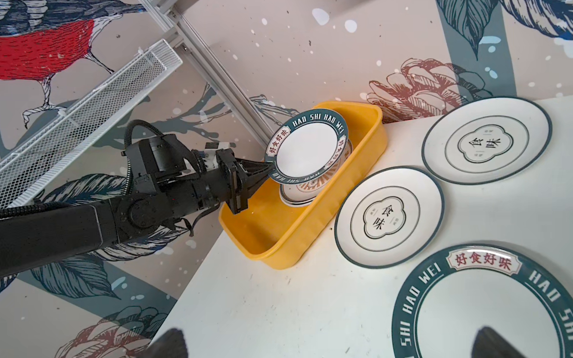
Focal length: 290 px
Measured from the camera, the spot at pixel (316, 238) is 51.4 cm away.
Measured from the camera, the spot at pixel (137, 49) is 69.0 cm away.
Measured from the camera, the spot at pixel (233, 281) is 58.9 cm away.
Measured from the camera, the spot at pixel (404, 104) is 57.0 cm away.
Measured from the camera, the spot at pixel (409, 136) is 53.5 cm away.
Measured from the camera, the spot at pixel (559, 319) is 23.7 cm away.
